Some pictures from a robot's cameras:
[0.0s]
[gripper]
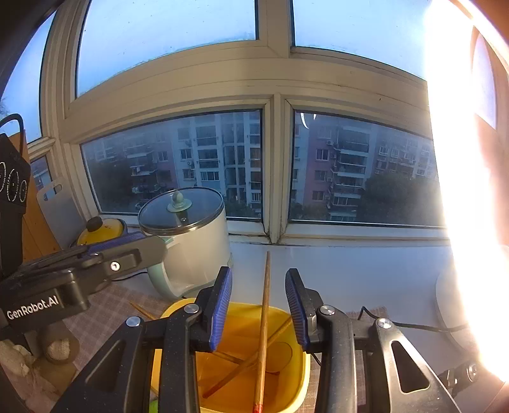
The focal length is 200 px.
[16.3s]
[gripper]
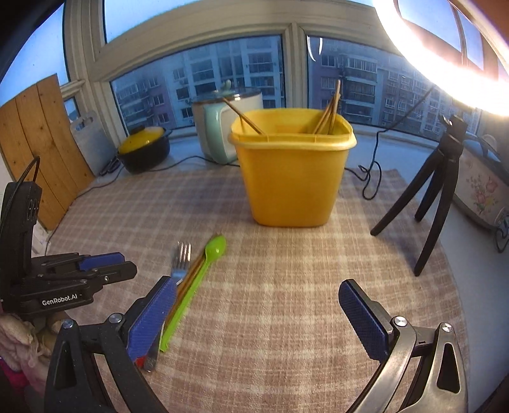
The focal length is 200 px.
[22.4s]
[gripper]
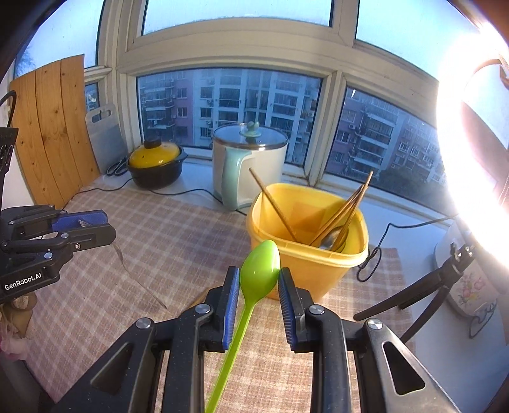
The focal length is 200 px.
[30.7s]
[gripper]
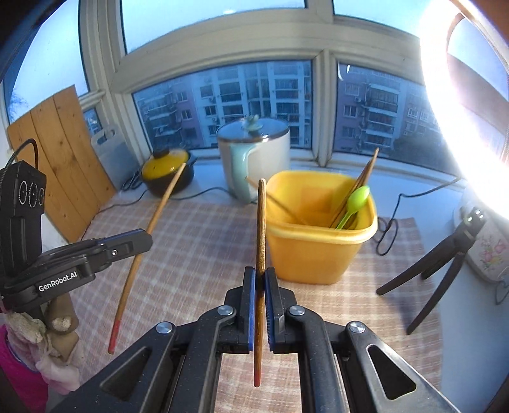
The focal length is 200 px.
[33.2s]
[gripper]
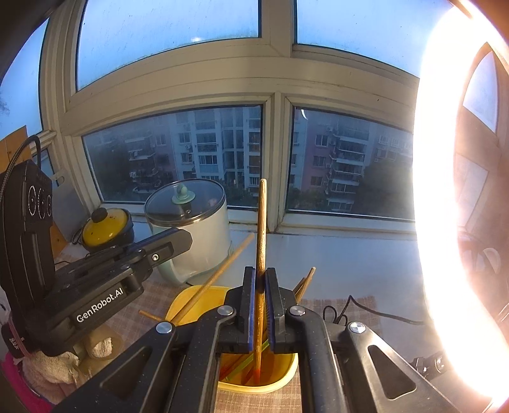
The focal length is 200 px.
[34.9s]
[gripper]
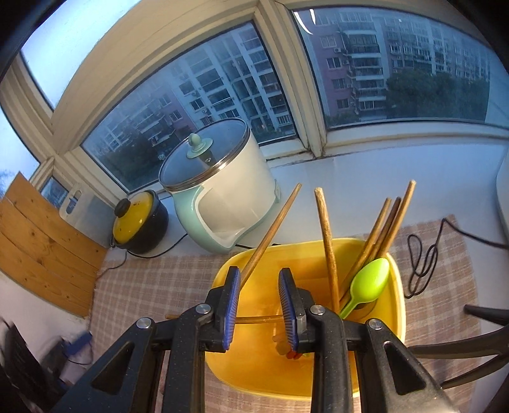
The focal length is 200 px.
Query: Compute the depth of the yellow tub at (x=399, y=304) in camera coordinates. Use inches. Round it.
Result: approx. 4 inches
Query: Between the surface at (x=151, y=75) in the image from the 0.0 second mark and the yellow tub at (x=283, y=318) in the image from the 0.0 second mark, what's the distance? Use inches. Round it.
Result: approx. 19 inches
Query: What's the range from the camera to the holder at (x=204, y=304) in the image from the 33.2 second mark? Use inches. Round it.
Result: approx. 9 inches
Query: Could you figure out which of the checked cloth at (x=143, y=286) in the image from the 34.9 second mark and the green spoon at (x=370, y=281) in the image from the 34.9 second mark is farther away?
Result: the checked cloth
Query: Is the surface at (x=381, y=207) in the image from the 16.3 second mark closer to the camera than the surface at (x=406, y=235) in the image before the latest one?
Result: yes
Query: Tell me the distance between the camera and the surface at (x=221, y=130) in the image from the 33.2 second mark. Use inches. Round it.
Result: approx. 17 inches
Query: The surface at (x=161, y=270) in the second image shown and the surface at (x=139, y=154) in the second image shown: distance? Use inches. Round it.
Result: approx. 13 inches
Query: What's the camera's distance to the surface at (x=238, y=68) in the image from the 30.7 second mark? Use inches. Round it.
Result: approx. 17 inches
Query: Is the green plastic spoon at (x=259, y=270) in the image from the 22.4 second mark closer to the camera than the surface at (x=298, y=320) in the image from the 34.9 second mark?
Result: no
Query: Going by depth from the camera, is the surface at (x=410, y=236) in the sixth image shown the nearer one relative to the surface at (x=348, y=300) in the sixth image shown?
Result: no
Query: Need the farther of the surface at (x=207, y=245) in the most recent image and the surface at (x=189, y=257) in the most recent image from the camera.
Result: the surface at (x=189, y=257) in the most recent image
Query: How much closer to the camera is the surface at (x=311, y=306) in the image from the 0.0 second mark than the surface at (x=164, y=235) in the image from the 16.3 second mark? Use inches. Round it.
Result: 8 inches
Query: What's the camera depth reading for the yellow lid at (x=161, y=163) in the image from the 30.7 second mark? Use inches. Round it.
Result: approx. 18 inches
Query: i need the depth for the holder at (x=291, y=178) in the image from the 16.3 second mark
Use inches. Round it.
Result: approx. 8 inches
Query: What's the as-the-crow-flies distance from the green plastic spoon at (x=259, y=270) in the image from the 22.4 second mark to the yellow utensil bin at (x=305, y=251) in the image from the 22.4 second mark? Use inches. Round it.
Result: approx. 3 inches
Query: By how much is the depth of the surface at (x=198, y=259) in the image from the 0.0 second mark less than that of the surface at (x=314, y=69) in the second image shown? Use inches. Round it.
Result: 4 inches
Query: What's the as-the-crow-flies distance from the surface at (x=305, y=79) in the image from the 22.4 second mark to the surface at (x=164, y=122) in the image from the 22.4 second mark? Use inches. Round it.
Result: approx. 20 inches
